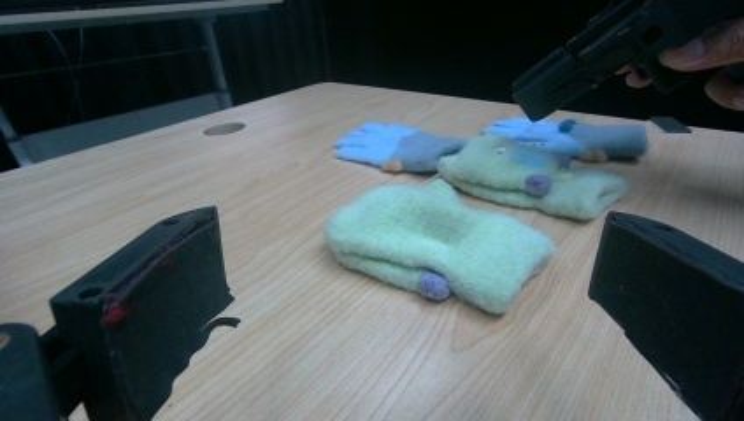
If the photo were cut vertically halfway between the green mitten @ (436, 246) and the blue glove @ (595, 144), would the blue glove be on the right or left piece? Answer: right
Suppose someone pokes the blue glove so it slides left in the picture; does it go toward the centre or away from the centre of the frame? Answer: toward the centre
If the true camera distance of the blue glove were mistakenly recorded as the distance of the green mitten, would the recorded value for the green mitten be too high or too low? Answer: too high
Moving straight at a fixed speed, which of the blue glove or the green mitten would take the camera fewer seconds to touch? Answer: the green mitten
